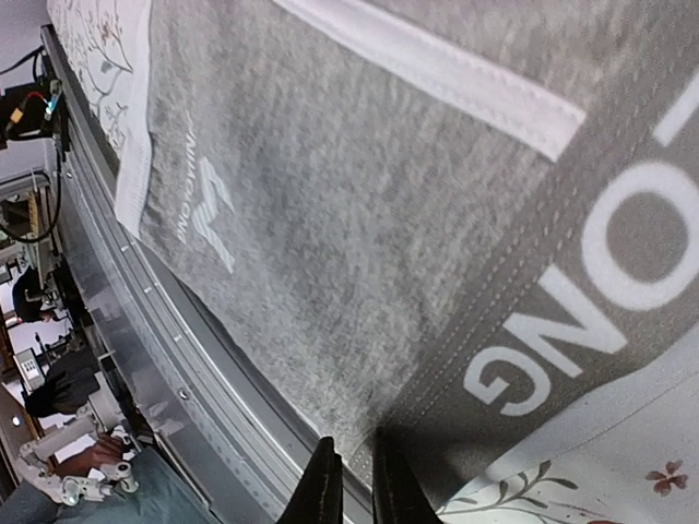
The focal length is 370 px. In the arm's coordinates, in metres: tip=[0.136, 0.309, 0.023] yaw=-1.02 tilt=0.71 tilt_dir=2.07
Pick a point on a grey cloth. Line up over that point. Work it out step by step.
Grey cloth: pixel (369, 207)
Going straight down, the gripper lands at: (379, 428)
Gap right in the image ≈ -0.004 m
Gap up in the image ≈ 0.064 m
Image right, in the arm's axes = (cos(yaw), sin(yaw)) = (cos(-1.02), sin(-1.02)) = (0.523, -0.852)
Image up, in the arm's axes = (-sin(yaw), cos(yaw)) = (0.852, 0.523)
Move = gap right · image right + gap up · image up = -0.004 · (0.523, -0.852) + 0.064 · (0.852, 0.523) = (0.052, 0.037) m
Target = tip + move = (0.136, 0.309) + (0.052, 0.037) = (0.188, 0.346) m
Length of the move = √(0.052² + 0.037²) = 0.064 m
Lined up before moving (within 0.02 m)? 0.064 ≥ 0.02, so no
